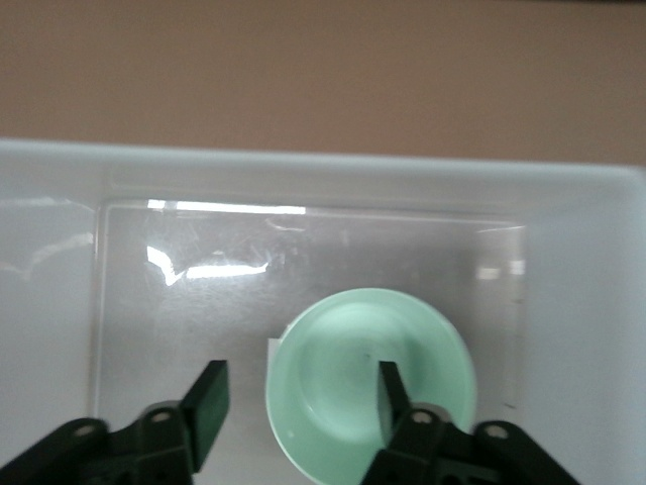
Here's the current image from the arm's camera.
### Which is nearer to us in this shot, the surface at (400, 163) or the bowl at (343, 374)?
the surface at (400, 163)

### depth from camera for the surface at (394, 239)
272mm

### Along the viewing direction, how far away is the surface at (223, 196)?
261mm

### The surface at (170, 21) is how far from the camera?
276mm

### Compute the depth of the surface at (212, 322) in camera coordinates.
269mm

### What's the depth of the surface at (107, 367) in this frame?
266mm

### the depth at the surface at (302, 351)?
266mm

